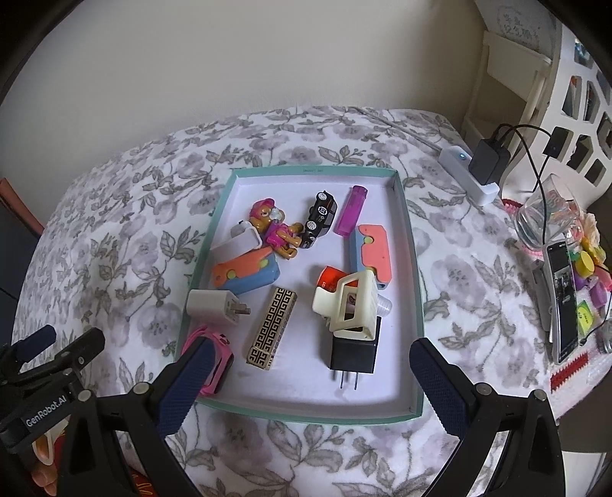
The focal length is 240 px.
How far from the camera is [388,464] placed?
0.153m

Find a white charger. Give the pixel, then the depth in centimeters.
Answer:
(210, 306), 19.7 centimeters

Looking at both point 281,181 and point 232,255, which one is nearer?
point 232,255

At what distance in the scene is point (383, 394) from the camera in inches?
7.40

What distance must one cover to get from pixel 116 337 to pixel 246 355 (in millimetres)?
200

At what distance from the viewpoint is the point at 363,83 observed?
392 mm

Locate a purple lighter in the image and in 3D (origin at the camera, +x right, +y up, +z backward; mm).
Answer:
(352, 209), at (51, 72, -274)

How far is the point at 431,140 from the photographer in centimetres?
36.4

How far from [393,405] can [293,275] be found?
0.548ft

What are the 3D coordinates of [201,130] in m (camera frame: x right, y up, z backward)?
(-0.255, 0.327, -0.440)

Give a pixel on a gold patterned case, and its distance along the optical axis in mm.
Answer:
(272, 329), 209 mm

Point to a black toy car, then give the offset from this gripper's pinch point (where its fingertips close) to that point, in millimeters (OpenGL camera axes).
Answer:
(320, 218), offset (10, 91, -118)

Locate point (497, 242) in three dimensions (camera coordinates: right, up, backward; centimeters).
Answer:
(26.2, 3.7, -25.2)

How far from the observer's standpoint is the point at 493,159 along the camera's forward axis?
0.727 ft

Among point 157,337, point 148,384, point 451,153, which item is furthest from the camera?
point 451,153

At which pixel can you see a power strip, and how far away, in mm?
[469, 174], 279 mm

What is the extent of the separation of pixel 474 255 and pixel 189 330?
34.8cm

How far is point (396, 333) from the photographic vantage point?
213 millimetres

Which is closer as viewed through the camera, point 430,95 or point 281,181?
point 281,181

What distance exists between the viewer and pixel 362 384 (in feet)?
0.638

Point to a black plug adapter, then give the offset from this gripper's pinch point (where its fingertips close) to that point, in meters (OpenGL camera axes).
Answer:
(354, 354), offset (0.035, -0.033, -0.053)

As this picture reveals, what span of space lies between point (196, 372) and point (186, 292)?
20.0cm

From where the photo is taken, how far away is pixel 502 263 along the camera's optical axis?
23.7 centimetres
